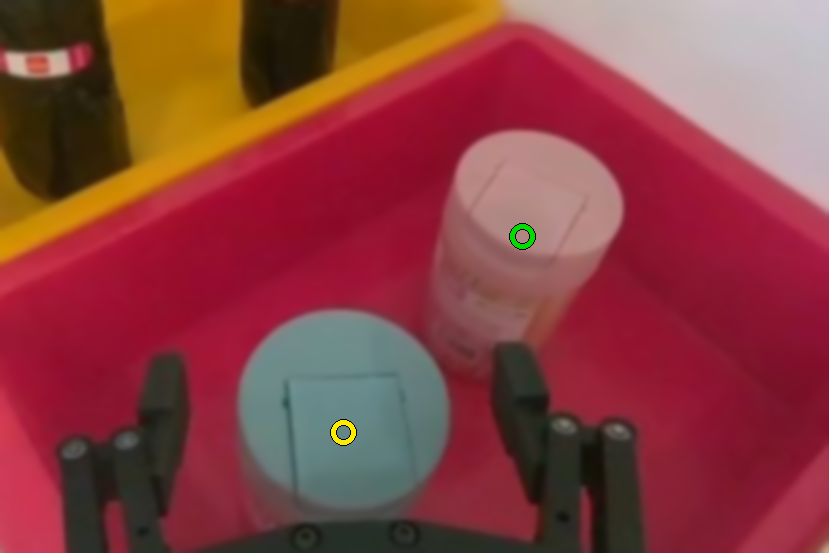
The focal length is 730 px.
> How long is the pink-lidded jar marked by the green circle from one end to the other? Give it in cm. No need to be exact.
9
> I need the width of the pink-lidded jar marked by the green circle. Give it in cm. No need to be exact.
4
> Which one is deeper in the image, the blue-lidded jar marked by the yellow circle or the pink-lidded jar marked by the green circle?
pink-lidded jar
